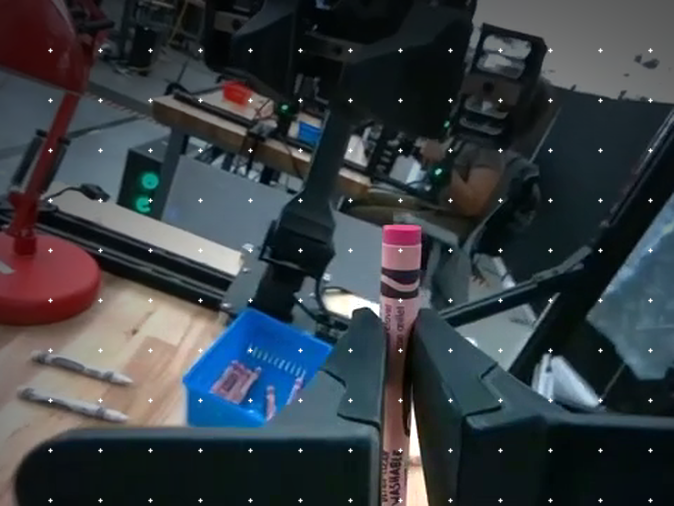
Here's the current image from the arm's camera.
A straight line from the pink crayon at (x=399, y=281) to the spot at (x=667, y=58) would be 489.7 centimeters long.
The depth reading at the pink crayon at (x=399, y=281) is 9.5 centimeters.
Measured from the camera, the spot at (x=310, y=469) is 3.4 centimeters away.
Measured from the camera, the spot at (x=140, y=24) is 538.6 centimeters away.
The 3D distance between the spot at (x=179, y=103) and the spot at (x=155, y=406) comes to 139.6 centimeters.
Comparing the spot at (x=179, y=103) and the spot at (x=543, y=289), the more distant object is the spot at (x=179, y=103).
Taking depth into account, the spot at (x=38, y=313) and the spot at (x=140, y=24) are 597.7 centimeters apart.
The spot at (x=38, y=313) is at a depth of 46.2 centimeters.
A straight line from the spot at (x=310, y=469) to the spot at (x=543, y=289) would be 59.5 centimeters long.
